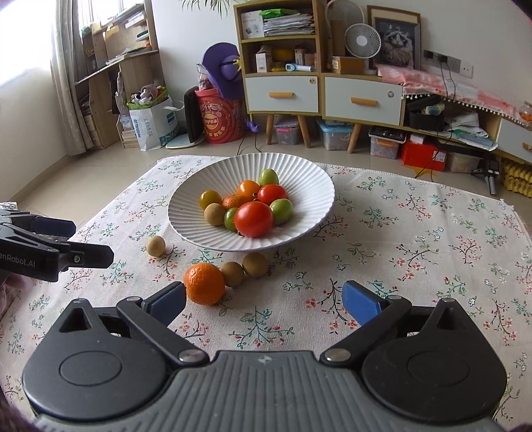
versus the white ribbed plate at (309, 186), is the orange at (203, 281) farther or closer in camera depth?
Closer.
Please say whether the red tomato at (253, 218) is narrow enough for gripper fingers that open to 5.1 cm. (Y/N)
Y.
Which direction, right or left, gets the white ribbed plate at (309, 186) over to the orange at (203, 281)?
Left.
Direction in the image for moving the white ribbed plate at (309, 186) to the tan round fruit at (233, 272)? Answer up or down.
Down.
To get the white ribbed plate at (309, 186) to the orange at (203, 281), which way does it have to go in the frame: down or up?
Down.
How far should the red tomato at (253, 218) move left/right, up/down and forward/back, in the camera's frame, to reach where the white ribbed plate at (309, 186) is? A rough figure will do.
7 cm to the right, 4 cm up, 7 cm forward.
